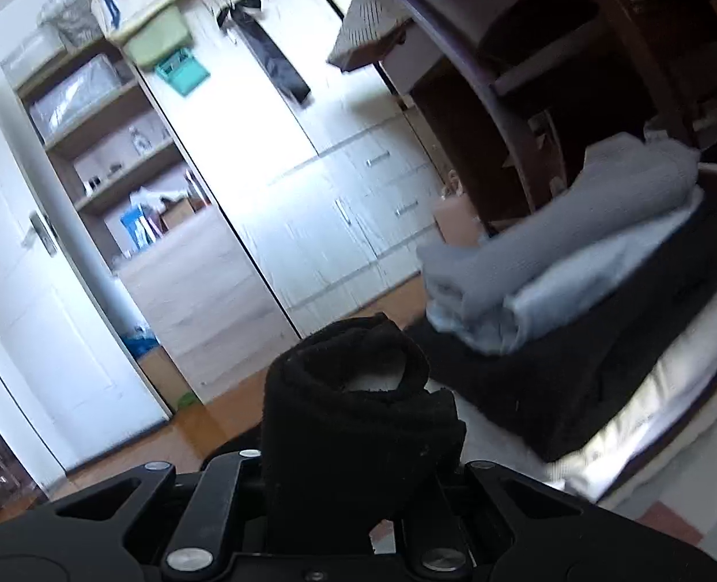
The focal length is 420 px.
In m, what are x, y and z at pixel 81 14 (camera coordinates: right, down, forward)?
(-1.116, -1.241, 1.256)

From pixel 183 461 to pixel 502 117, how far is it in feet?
3.563

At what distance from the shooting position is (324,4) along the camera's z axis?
1.395 metres

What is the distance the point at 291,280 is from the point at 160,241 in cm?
48.2

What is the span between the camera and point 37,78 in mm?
1263

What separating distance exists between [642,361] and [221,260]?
1.353 metres

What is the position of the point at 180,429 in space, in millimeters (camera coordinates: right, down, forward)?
(-597, 460, 1300)

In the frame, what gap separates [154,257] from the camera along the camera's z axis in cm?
136.4

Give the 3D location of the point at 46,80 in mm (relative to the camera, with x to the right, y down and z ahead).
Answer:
(-1261, -944, 1287)

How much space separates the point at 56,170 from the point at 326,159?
3.498 ft

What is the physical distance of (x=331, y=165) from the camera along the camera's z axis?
1.437 m

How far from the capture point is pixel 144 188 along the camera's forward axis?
61.31 inches

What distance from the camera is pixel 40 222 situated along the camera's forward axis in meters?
1.336

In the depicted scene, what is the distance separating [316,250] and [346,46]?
71.0 cm

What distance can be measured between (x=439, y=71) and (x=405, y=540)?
1.003m

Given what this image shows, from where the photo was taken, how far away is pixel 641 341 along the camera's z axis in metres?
0.225

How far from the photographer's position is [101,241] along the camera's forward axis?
1.436 meters

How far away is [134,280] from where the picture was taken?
1.359 m
